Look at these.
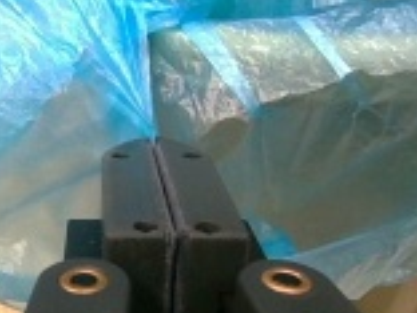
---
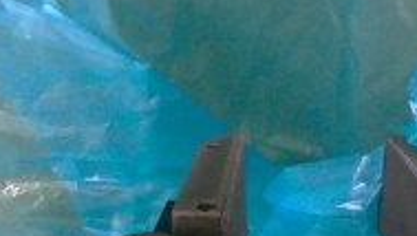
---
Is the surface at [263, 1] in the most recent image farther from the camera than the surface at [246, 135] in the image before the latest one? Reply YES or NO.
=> YES
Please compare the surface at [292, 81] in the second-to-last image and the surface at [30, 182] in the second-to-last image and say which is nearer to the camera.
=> The surface at [292, 81] in the second-to-last image
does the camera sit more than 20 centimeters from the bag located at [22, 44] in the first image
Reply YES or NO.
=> NO
